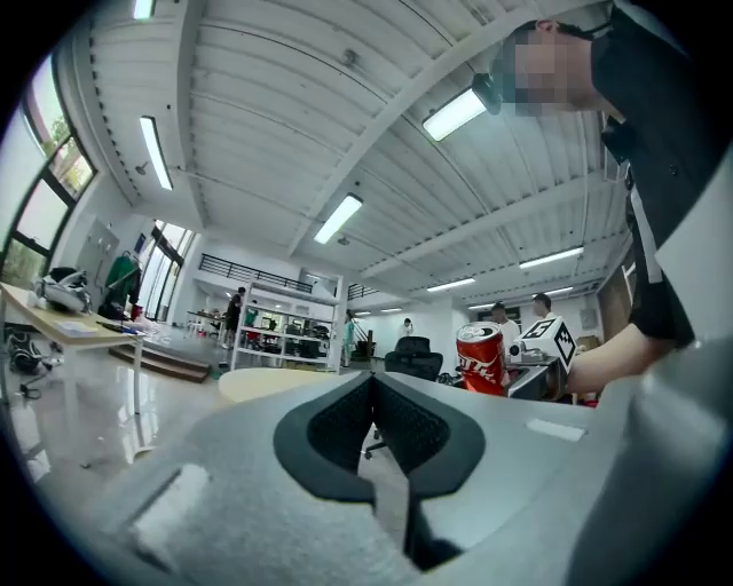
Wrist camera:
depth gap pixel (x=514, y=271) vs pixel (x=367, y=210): 1.03 m
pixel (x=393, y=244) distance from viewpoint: 3.20 m
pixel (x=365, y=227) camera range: 2.78 m
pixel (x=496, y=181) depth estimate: 1.56 m
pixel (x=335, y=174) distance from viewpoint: 1.70 m
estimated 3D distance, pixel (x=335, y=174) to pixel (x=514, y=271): 4.36 m
